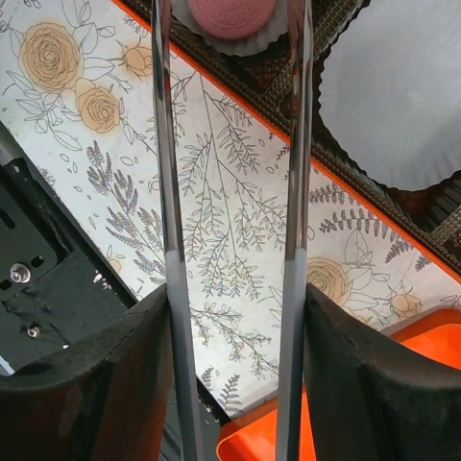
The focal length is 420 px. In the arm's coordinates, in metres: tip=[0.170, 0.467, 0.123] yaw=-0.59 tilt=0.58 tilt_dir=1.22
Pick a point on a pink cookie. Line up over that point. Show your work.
Pink cookie: pixel (230, 19)
Going straight down, the gripper lands at: (268, 207)
Gap right in the picture: about -0.017 m
Gap up in the picture: about 0.101 m
Picture right, in the arm's axes = (cos(yaw), sin(yaw)) = (cos(-0.59), sin(-0.59)) = (0.831, -0.556)
Picture up, in the arm's axes = (-sin(yaw), cos(yaw)) = (0.556, 0.831)
Move = gap right * picture right + gap up * picture up = -0.017 * (0.831, -0.556) + 0.101 * (0.556, 0.831) = (0.042, 0.093) m
Goal = tip + move = (0.170, 0.467) + (0.042, 0.093) = (0.212, 0.560) m
Length of the move = sqrt(0.042^2 + 0.093^2) = 0.102 m
Lined up before moving (within 0.02 m)? 0.102 >= 0.02, so no
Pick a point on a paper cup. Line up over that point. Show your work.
Paper cup: pixel (428, 61)
Going straight down, the gripper lands at: (268, 207)
Gap right in the picture: about 0.082 m
Gap up in the picture: about 0.081 m
Picture right, in the arm's axes = (cos(yaw), sin(yaw)) = (cos(-0.59), sin(-0.59)) = (0.831, -0.556)
Picture up, in the arm's axes = (-sin(yaw), cos(yaw)) = (0.556, 0.831)
Move = gap right * picture right + gap up * picture up = 0.082 * (0.831, -0.556) + 0.081 * (0.556, 0.831) = (0.113, 0.022) m
Goal = tip + move = (0.170, 0.467) + (0.113, 0.022) = (0.283, 0.489) m
Length of the move = sqrt(0.113^2 + 0.022^2) = 0.115 m
Lined up before moving (within 0.02 m)? 0.115 >= 0.02, so no
